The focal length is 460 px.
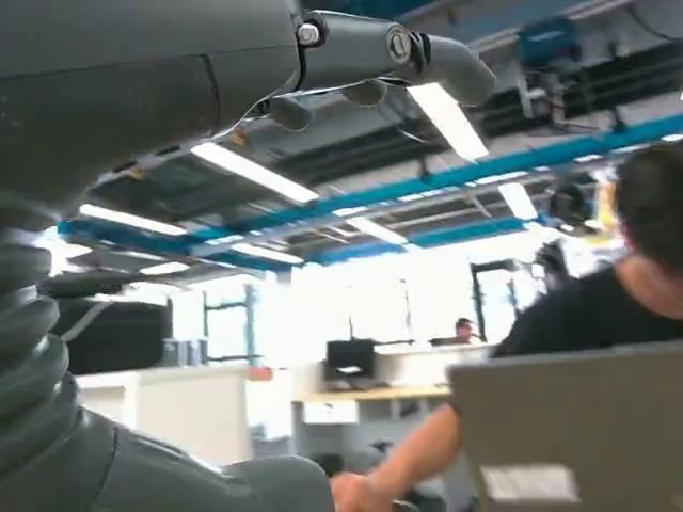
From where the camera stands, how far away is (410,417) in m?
2.282

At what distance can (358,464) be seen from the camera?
232.9 cm

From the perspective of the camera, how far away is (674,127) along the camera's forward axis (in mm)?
3000

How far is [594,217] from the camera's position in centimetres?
169.6
